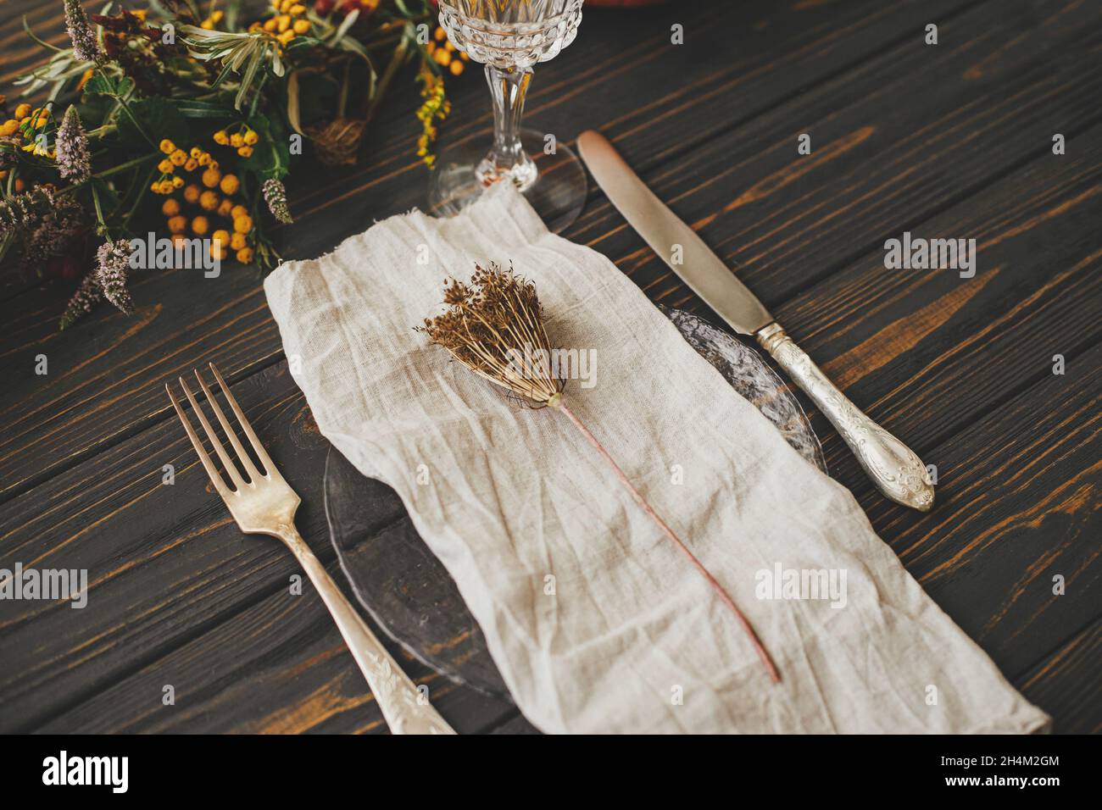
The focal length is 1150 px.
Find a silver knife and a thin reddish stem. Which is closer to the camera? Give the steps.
Silver knife: pixel (753, 322), depth ~ 50.3 cm
Thin reddish stem: pixel (678, 543), depth ~ 42.1 cm
Comparison: 42.1 < 50.3
Closer: thin reddish stem
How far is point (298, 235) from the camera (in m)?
0.546
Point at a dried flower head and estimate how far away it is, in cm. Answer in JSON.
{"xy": [495, 354], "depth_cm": 45.5}
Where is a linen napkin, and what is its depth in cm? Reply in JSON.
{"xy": [590, 532], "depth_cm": 42.4}
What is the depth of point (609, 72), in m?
0.615
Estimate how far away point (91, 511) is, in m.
0.464
